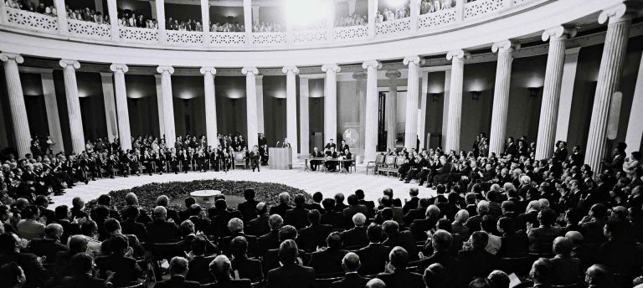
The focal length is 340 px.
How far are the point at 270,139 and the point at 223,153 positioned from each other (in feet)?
21.6

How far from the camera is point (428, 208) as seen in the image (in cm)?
589

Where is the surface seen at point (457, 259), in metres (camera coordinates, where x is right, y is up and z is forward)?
(1.62, -1.37, 4.10)

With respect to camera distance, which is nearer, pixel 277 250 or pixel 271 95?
pixel 277 250

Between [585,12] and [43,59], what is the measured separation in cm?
2323

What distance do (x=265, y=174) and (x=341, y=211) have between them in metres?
10.4

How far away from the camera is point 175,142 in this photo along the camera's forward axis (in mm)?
19266

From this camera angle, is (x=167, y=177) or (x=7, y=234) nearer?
(x=7, y=234)

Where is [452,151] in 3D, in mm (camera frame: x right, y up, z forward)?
(5723, -311, 15023)

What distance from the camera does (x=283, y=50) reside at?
766 inches

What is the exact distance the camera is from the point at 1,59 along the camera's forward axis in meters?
15.0

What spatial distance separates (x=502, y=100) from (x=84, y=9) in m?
22.2

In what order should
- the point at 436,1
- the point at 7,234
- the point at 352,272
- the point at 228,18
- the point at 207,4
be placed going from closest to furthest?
the point at 352,272 → the point at 7,234 → the point at 436,1 → the point at 207,4 → the point at 228,18

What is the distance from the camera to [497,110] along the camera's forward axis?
14.3 meters

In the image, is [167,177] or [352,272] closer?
[352,272]

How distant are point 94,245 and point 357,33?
16104 mm

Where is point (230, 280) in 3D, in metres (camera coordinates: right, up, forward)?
(-0.89, -1.34, 3.36)

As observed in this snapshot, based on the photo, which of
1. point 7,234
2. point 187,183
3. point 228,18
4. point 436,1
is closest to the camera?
point 7,234

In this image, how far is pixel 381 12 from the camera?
66.5ft

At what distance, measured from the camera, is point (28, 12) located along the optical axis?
50.0ft

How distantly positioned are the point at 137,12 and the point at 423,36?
56.4 ft

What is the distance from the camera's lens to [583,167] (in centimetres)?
912

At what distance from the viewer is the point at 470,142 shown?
1941 centimetres
